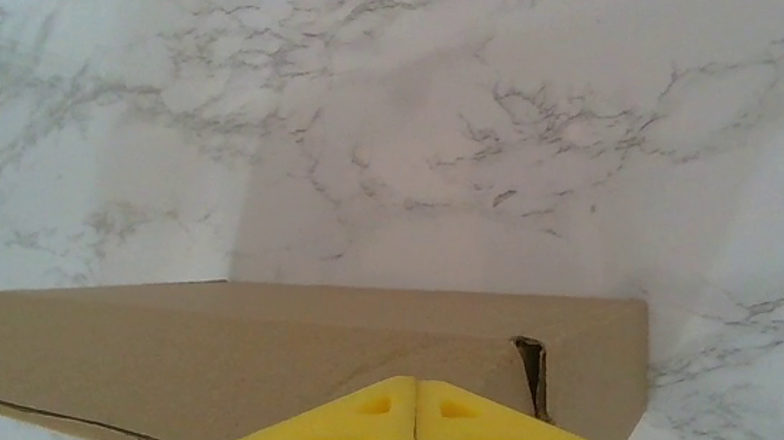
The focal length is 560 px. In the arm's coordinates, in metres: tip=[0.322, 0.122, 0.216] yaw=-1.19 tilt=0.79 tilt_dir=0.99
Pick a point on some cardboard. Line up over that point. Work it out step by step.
Cardboard: at (548, 358)
Going straight down, the gripper lands at: (528, 373)
Gap right in the picture ~ 0.004 m
Gap up in the picture ~ 0.004 m
Picture right, in the arm's axes = (cos(yaw), sin(yaw)) = (cos(-1.19), sin(-1.19)) = (0.372, -0.928)
Picture up, in the arm's axes = (-sin(yaw), cos(yaw)) = (0.928, 0.372)
Move = gap right * picture right + gap up * picture up = 0.004 * (0.372, -0.928) + 0.004 * (0.928, 0.372) = (0.005, -0.002) m
Goal = tip + move = (0.322, 0.122) + (0.005, -0.002) = (0.327, 0.120) m
Distance to move = sqrt(0.005**2 + (-0.002)**2) = 0.005 m
Lined up before moving (within 0.02 m)? 0.005 < 0.02, so yes
